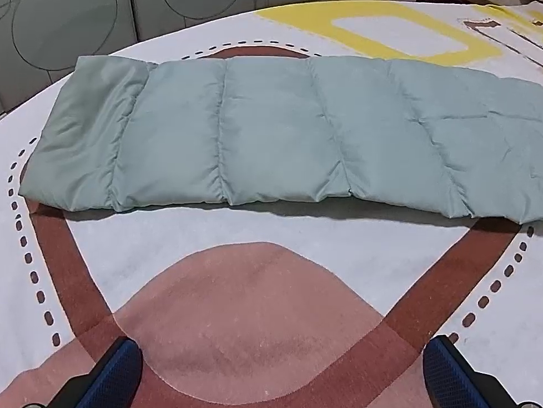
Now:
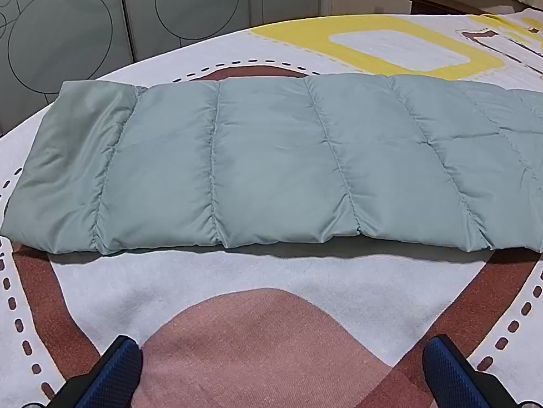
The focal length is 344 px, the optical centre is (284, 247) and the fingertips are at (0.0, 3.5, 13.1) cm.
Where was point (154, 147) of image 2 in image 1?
[166, 116]
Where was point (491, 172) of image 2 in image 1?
[476, 149]
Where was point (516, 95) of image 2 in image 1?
[508, 83]
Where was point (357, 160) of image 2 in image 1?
[351, 132]
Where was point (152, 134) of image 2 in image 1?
[164, 105]
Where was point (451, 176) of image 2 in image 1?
[437, 150]
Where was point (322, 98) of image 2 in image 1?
[322, 78]
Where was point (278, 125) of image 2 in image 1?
[281, 100]
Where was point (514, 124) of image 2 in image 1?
[503, 109]
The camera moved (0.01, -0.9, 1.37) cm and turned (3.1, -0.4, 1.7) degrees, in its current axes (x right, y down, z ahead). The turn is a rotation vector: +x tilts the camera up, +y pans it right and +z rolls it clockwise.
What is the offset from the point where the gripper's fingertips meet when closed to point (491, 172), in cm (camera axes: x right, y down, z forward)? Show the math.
Match in image 1: (476, 149)
Lens distortion: too large to triangulate
Estimated depth ≈ 13.6 cm
Right of the camera ≈ 9.6 cm
Down from the camera ≈ -3.5 cm
Offset = (right, down, depth) − fingertips = (9.6, -3.5, 13.6) − (0.0, 3.5, 13.1) = (9.6, -7.0, 0.5) cm
Between the fingers? no
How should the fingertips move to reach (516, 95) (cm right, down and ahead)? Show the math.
Match in image 1: (508, 83)
Lens distortion: too large to triangulate
Estimated depth ≈ 18.9 cm
Right of the camera ≈ 16.8 cm
Down from the camera ≈ -11.0 cm
Offset = (right, down, depth) − fingertips = (16.8, -11.0, 18.9) − (0.0, 3.5, 13.1) = (16.8, -14.5, 5.8) cm
Between the fingers? no
